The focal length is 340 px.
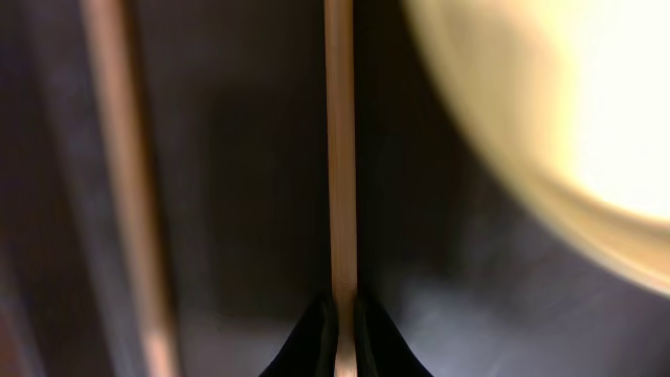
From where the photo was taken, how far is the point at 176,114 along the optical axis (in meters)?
0.09

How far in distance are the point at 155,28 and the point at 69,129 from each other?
0.04 m

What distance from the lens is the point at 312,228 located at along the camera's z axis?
0.298 ft

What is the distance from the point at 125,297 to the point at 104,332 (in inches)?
0.52

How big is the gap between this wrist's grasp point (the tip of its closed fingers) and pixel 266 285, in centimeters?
2.0

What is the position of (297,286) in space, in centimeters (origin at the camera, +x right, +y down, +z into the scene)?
(-1.1, 2.7, 9.5)

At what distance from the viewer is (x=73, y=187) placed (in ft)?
0.30

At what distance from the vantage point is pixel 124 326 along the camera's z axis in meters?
0.10

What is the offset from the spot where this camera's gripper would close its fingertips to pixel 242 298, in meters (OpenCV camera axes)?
(-0.026, -0.002, 0.002)

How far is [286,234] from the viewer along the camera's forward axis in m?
0.09

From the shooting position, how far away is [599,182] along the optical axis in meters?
0.09

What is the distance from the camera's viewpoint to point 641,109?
82 millimetres

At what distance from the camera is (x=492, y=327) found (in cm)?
9.6

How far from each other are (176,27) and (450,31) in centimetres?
6.8

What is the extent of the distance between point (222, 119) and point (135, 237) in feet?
0.13

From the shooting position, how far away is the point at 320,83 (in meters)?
0.09

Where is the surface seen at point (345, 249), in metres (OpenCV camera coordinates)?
(0.002, 0.016, 0.089)

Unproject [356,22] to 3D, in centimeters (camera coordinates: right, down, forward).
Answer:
(0.5, -4.0, 8.2)

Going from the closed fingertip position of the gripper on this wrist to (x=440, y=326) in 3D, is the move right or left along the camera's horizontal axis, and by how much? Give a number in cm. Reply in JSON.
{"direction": "right", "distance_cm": 3.0}

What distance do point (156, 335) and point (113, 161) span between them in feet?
0.17

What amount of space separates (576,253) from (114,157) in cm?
12.7
